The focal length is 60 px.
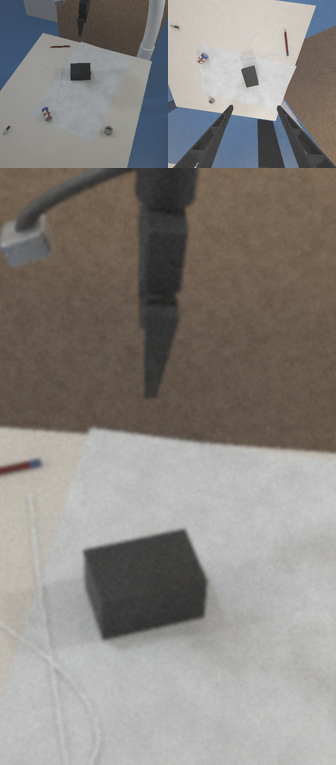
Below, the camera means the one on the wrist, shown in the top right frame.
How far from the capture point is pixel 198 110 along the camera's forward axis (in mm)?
1659

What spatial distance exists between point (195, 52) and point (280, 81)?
0.563 m

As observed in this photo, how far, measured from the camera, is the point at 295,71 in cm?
76.6

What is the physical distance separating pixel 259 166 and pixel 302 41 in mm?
1519

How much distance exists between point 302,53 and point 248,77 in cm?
71.6

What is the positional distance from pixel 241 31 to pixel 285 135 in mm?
2426

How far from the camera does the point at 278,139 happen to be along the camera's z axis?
1.845m

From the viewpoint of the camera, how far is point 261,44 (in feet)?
1.181

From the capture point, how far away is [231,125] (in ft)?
5.824

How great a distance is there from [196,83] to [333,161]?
3.118ft

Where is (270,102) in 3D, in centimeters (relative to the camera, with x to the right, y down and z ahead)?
(14.3, 13.5, 49.0)

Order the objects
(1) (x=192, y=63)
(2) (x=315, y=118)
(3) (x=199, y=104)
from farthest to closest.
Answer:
(3) (x=199, y=104)
(2) (x=315, y=118)
(1) (x=192, y=63)

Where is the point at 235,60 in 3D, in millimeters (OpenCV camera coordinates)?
(-98, -146, 401)

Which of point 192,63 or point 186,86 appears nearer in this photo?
point 192,63

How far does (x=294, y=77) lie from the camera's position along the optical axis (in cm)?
78.4

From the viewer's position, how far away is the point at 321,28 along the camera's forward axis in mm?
922

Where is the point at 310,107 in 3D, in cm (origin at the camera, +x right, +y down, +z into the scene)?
(47.8, 18.7, 52.0)

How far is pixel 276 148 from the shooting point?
1.123 m

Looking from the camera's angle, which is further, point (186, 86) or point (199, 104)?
point (199, 104)

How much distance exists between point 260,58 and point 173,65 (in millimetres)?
583

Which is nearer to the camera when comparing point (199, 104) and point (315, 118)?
point (315, 118)

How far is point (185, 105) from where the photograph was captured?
562mm

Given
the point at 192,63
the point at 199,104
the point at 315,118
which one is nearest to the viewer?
the point at 192,63
